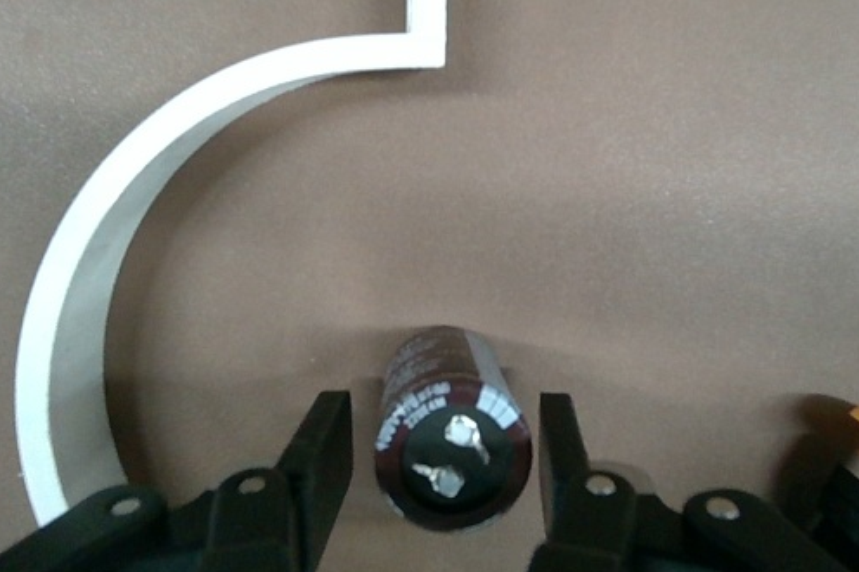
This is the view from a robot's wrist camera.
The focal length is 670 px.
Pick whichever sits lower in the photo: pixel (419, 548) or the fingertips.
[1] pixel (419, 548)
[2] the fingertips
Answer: 1
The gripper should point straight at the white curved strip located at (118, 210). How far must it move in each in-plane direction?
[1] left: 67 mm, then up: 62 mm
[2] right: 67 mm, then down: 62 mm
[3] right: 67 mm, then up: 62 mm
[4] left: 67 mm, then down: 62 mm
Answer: 1
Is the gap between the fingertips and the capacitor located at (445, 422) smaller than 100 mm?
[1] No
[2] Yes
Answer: 2
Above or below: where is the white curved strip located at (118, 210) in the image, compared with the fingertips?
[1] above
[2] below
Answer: 1
